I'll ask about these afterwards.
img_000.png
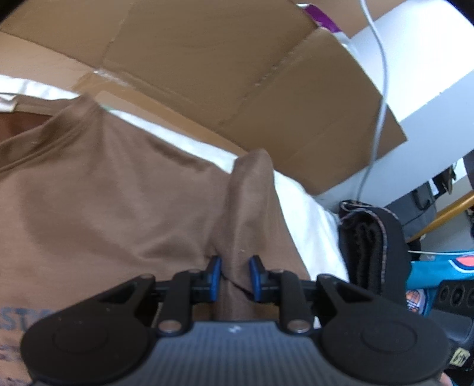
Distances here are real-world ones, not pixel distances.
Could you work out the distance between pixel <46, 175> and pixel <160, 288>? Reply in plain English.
From pixel <46, 175> to pixel <160, 288> it is 5.1 inches.

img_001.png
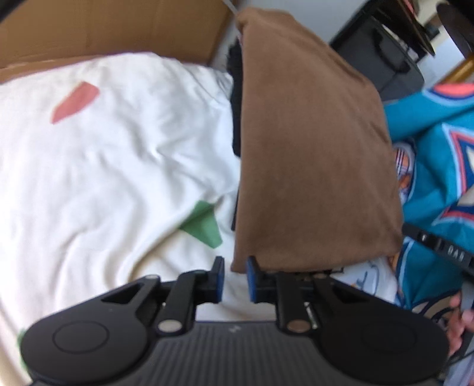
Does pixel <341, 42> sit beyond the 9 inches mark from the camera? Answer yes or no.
Yes.

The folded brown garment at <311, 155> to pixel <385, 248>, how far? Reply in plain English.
The estimated distance from pixel <385, 248> to the folded brown garment at <311, 155> is 7.3 inches.

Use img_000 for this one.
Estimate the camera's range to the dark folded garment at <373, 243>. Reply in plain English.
The distance from the camera to the dark folded garment at <373, 243> is 11.0 inches.

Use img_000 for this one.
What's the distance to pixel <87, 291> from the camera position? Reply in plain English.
Pixel <87, 291> lies at roughly 4.4 inches from the camera.

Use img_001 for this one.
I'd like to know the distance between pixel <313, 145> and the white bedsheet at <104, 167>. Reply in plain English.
The distance from pixel <313, 145> to the white bedsheet at <104, 167> is 8.0 inches.

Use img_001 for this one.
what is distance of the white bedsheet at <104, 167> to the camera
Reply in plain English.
The white bedsheet at <104, 167> is at a depth of 7.4 inches.

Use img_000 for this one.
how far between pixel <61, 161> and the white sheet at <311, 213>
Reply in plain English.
The distance of pixel <61, 161> from the white sheet at <311, 213> is about 13.1 inches.

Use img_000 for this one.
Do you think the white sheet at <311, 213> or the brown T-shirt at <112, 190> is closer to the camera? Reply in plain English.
Of the white sheet at <311, 213> and the brown T-shirt at <112, 190>, the one in front from the camera's view is the brown T-shirt.

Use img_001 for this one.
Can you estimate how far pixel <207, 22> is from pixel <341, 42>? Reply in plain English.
Pixel <207, 22> lies at a distance from pixel <341, 42> of about 15.6 inches.

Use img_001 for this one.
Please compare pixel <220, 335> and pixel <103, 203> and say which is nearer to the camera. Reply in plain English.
Weighing pixel <220, 335> against pixel <103, 203> for camera distance, the nearer is pixel <220, 335>.

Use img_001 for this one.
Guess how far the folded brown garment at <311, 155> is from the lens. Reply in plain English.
The camera is separated from the folded brown garment at <311, 155> by 7.1 inches.

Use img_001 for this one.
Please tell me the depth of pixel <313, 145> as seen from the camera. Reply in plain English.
As far as I can tell, pixel <313, 145> is 7.1 inches from the camera.

